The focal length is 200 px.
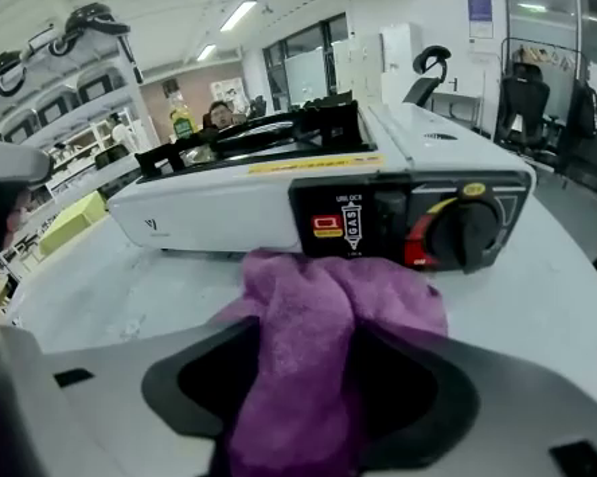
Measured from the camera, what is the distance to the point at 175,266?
0.606 feet

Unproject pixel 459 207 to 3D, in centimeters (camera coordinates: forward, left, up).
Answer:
(8.5, -8.1, 1.5)

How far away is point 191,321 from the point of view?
143 millimetres

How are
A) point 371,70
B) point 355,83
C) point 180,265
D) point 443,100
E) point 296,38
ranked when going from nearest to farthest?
point 180,265
point 443,100
point 371,70
point 355,83
point 296,38

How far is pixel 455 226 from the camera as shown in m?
0.09

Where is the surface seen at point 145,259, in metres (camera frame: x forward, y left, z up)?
(0.203, 0.174, -0.027)

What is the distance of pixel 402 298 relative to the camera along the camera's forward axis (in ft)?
0.33

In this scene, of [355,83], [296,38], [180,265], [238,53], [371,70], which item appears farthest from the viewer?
[238,53]

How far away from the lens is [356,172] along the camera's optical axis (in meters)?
0.09

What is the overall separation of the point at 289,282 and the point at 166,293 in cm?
13.0

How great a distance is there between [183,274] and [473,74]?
3.26m

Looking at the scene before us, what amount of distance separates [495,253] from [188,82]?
21.593 ft

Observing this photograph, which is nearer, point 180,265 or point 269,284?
point 269,284

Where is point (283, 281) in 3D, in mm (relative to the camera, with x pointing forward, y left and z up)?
(101, 8, -22)

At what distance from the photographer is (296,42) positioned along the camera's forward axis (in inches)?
140.41

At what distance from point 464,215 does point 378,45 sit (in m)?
3.30

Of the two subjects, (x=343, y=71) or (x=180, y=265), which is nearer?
(x=180, y=265)

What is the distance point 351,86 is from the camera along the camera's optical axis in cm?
260.0

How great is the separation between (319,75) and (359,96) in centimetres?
184.7

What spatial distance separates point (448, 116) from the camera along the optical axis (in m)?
2.03

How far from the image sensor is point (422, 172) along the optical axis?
0.08 meters

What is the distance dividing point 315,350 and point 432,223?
85 mm

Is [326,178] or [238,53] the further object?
[238,53]
